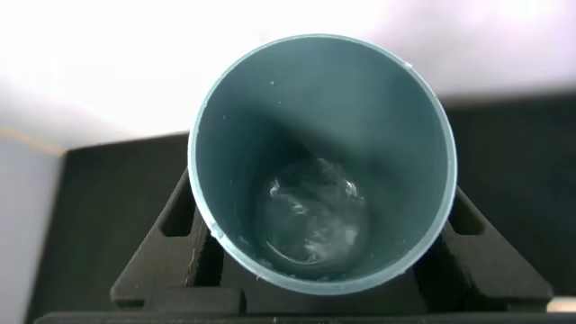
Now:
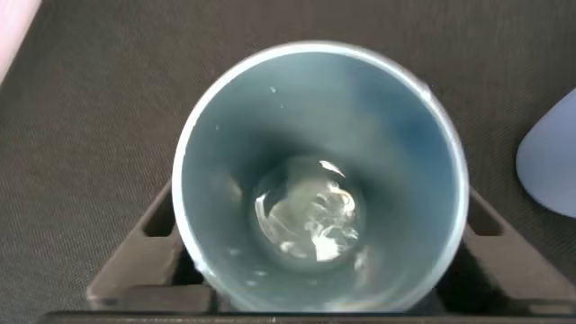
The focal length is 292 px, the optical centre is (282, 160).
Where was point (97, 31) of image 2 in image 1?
[81, 288]
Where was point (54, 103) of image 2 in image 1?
out of view
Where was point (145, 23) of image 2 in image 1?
[108, 281]
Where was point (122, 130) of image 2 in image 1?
out of view
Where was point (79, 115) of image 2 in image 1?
out of view
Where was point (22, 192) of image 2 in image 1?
out of view
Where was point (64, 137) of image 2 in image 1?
out of view
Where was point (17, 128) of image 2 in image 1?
out of view
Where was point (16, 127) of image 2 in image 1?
out of view
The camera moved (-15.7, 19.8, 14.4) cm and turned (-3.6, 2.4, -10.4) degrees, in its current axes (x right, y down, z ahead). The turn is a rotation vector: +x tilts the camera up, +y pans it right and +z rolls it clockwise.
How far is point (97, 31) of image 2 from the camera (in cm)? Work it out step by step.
Same point in image 1: (81, 288)
Lens distortion: small
Without the rotation = (81, 288) rotated by (3.6, -2.4, 10.4) degrees = (48, 231)
Disparity in y = 231 - 31 = 200 px
Pixels from centre = 231 - 160 = 71 px
Depth = (focal length * move down - pixels from centre * move ahead) / disparity = (292 * 19.8 - 71 * 14.4) / 200 = (5781.6 - 1022.4) / 200 = 4759.2 / 200 = 23.8 cm
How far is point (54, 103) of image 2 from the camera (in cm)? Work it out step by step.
Same point in image 1: out of view, so can't triangulate
Depth by eye: about 21.7 cm
